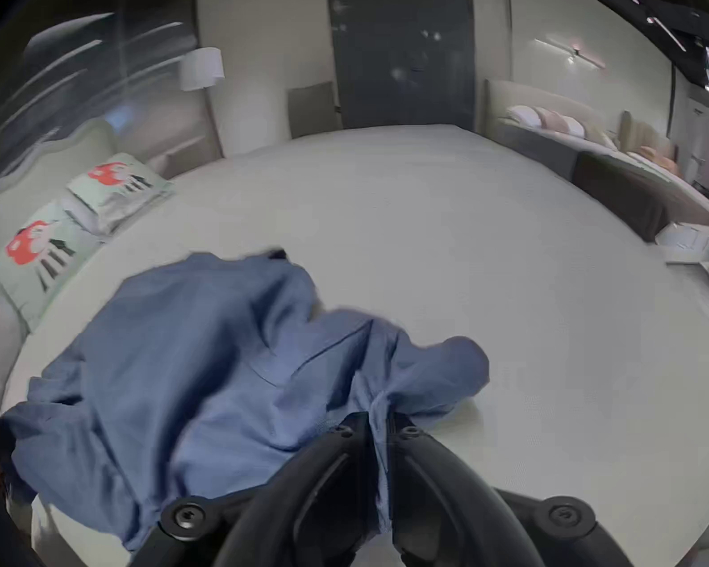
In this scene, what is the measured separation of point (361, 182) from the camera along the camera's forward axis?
446mm

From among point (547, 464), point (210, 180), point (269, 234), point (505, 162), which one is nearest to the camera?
point (547, 464)

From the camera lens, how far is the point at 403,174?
463 millimetres

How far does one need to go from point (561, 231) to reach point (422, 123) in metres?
2.680

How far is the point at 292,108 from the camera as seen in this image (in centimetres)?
163.4

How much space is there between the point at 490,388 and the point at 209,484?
185 mm

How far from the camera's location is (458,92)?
206.4 cm

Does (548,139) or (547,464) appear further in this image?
(548,139)

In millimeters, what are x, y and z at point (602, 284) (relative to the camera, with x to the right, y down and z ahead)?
(268, -7, 186)

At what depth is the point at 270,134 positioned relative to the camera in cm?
231.3

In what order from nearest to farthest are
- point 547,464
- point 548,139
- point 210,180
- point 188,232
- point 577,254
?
point 547,464
point 577,254
point 188,232
point 210,180
point 548,139

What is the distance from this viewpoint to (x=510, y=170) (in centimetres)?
47.3

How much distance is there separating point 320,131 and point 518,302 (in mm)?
1962

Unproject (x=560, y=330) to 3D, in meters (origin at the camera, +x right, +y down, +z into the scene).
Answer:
(0.168, 0.035, 0.159)

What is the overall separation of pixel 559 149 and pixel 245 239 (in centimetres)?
198.3

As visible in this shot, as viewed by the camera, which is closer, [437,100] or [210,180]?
[210,180]

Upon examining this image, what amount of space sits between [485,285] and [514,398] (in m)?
0.110

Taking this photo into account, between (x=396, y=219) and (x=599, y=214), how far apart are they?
0.393 meters

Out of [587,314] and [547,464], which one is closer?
[547,464]

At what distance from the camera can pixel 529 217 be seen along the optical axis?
0.300 meters

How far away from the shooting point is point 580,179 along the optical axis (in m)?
1.066

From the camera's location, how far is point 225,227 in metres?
0.390

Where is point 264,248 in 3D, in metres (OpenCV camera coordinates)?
(-0.116, -0.046, 0.313)
